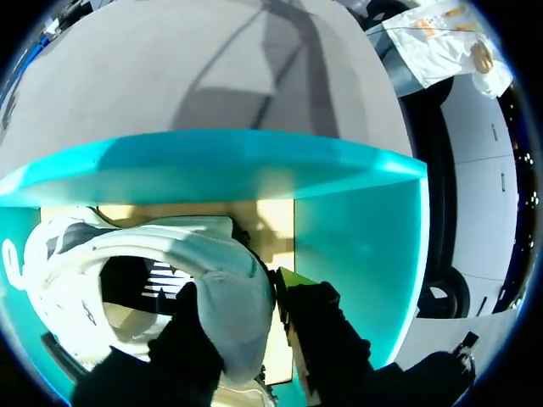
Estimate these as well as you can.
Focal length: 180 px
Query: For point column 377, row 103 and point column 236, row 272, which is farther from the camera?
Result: point column 377, row 103
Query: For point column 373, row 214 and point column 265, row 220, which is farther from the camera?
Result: point column 265, row 220
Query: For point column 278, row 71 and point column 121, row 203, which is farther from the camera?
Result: point column 278, row 71
